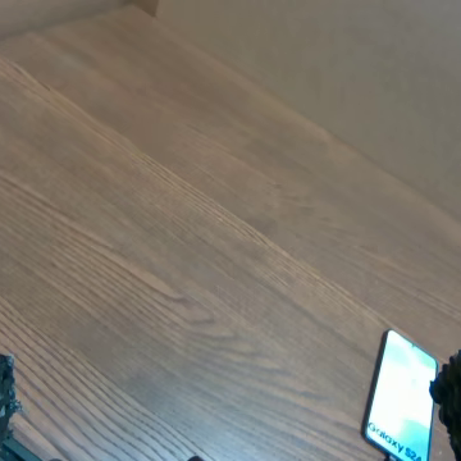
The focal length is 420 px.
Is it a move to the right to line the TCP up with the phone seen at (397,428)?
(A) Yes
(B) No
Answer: (A) Yes
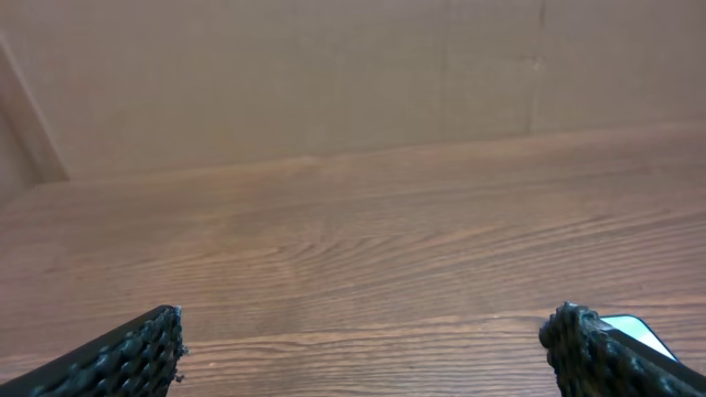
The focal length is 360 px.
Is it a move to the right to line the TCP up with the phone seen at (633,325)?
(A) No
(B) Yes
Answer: (B) Yes
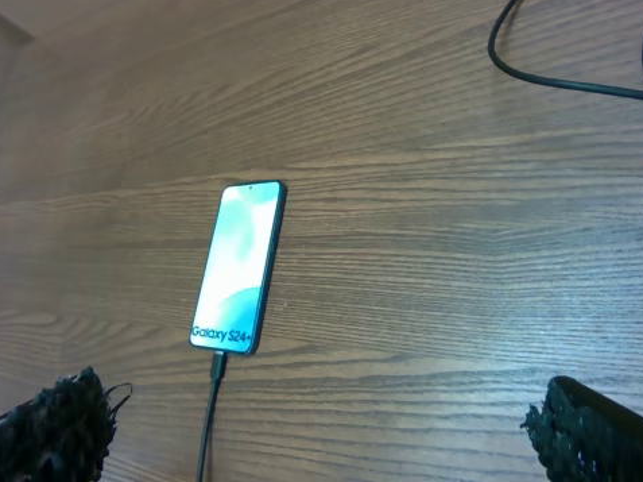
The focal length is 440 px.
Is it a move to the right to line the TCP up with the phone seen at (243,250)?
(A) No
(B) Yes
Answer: (A) No
